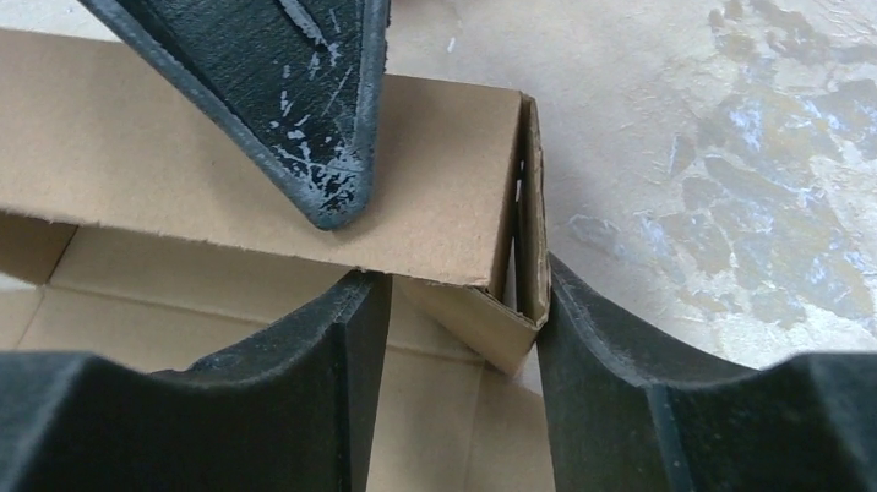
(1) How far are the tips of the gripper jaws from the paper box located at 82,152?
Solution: Close to 9.4 centimeters.
